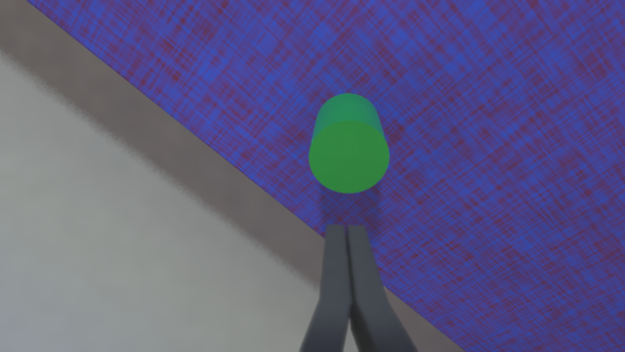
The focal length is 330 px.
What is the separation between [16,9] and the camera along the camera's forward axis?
0.368m

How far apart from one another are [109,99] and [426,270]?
0.382 m

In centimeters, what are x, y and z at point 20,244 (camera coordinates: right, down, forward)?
(-20.0, 4.7, 22.6)

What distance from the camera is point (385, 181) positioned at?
7.97 inches

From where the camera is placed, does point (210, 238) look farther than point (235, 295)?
Yes

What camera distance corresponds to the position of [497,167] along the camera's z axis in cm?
19.2

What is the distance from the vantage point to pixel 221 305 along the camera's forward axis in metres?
0.307

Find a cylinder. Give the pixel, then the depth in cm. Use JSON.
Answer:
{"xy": [348, 145], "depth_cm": 14.4}

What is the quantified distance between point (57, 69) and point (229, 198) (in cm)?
23.0

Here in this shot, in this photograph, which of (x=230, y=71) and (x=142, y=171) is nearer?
(x=230, y=71)

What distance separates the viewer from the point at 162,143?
0.396 metres

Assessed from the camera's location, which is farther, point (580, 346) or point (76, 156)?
point (76, 156)

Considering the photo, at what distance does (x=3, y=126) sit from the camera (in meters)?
0.271

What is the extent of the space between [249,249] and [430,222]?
233 millimetres

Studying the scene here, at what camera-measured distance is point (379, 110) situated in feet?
0.597

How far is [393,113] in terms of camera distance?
182 mm

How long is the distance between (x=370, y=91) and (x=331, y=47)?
3.1 cm

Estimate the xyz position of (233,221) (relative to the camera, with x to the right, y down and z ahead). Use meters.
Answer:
(-0.095, 0.055, 0.396)
